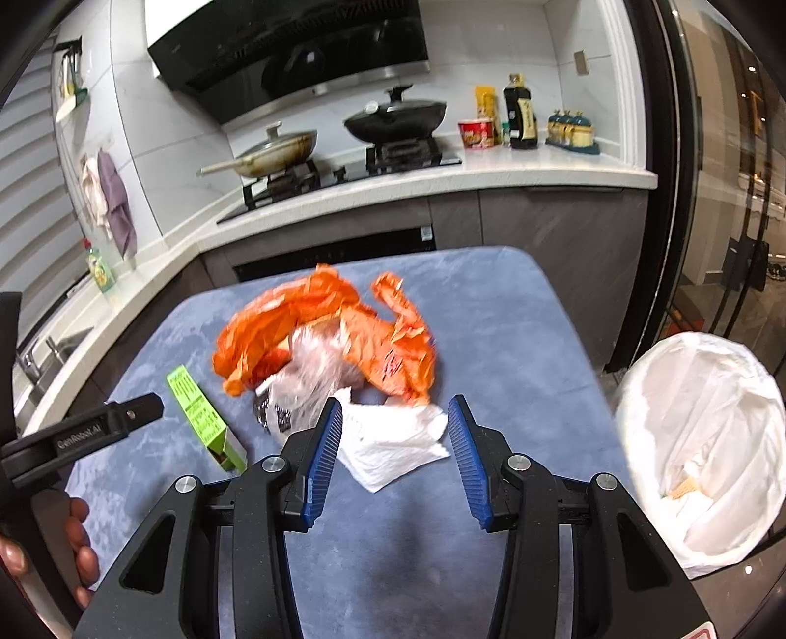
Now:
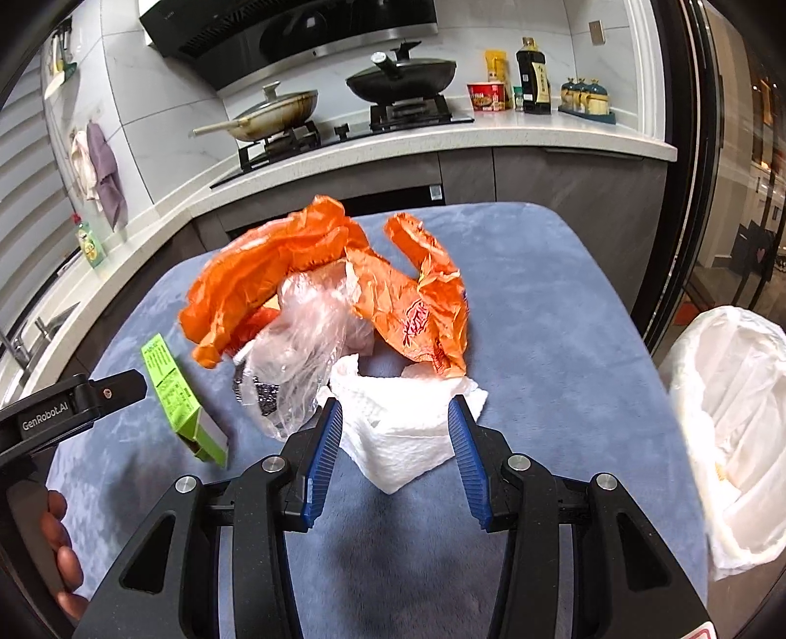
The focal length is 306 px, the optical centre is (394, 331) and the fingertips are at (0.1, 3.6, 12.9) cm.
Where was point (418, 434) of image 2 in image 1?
[391, 445]
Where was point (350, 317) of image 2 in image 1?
[345, 360]
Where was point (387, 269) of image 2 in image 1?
[371, 323]
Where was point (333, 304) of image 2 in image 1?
[331, 350]
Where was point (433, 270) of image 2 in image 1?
[403, 328]
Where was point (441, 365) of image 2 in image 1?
[411, 397]
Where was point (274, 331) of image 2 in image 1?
[289, 372]
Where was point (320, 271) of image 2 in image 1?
[321, 322]
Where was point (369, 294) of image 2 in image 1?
[356, 346]
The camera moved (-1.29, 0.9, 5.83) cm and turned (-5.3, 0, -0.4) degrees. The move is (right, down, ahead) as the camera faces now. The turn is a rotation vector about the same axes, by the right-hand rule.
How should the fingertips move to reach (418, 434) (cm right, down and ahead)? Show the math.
Same point in image 1: (391, 445)
Lens distortion: small
Corrected for the turn = (391, 445) rotated by (5.3, 0, 0.4) degrees = (390, 414)
Shift in x = 390 − 418 = -28 px
Pixels from centre = 390 − 394 = -4 px
Depth = (focal length × move right − pixels from centre × move ahead) / shift = (306 × (-1.29) − (-4) × 5.83) / (-28) = (-394.74 − (-23.32)) / (-28) = -371.42 / (-28) = 13.3 cm
Right of the camera ≈ 1.1 cm
Down from the camera ≈ 4.7 cm
From the fingertips = (right, down, depth) − fingertips = (1.1, 4.7, 13.3) − (0.1, 3.6, 12.9) = (1.0, 1.1, 0.4) cm
Would closing now pinch that exact spot? maybe
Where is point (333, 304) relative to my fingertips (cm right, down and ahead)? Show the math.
Same point in image 1: (331, 350)
Lens distortion: too large to triangulate
Depth by eye ≈ 17.6 cm
Right of the camera = (x − centre x) × depth / focal length = (333 − 394) × 17.6 / 306 = -3.5 cm
Down from the camera = (y − centre y) × depth / focal length = (304 − 331) × 17.6 / 306 = -1.6 cm
From the fingertips = (right, down, depth) − fingertips = (-3.5, -1.6, 17.6) − (0.1, 3.6, 12.9) = (-3.6, -5.2, 4.7) cm
Would closing now pinch that exact spot? no
